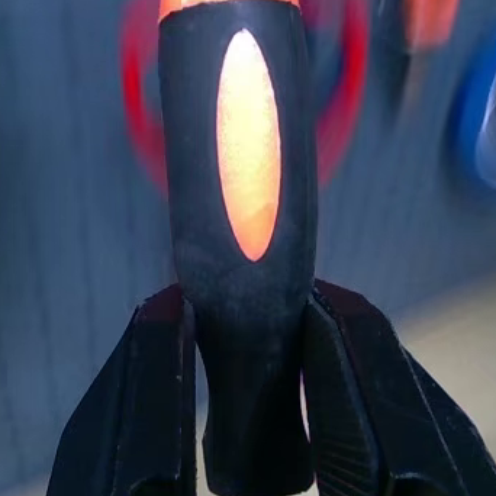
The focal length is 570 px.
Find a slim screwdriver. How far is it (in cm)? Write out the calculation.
Position in the image: (244, 190)
Opposite edges: (178, 275), (312, 265)
Apparent span = √((312 − 178)² + (275 − 265)²) = 134 px
Real span ≈ 2.2 cm
Depth = focal length × real span / apparent span = 570 × 2.2 / 134 = 9.4 cm
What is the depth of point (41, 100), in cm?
25.4
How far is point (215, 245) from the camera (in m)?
0.090
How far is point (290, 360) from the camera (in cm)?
9.2
